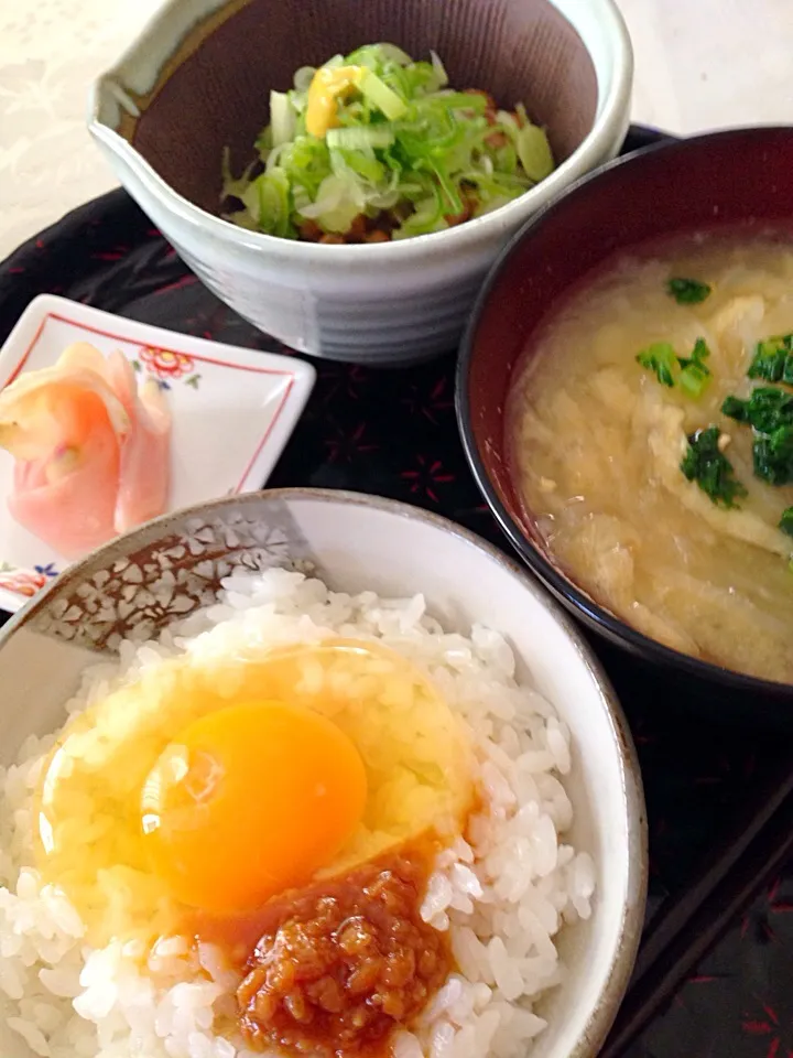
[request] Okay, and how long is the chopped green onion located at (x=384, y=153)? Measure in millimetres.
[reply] 70 mm
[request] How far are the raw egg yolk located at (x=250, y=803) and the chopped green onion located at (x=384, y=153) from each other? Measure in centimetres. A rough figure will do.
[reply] 14 cm
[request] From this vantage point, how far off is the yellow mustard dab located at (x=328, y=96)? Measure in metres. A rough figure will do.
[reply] 0.31 m
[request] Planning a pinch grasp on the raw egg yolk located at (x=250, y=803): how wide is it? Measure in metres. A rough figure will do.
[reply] 0.04 m
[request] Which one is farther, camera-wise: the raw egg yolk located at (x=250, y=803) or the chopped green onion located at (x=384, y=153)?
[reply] the chopped green onion
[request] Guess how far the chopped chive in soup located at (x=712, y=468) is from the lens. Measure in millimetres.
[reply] 271 mm
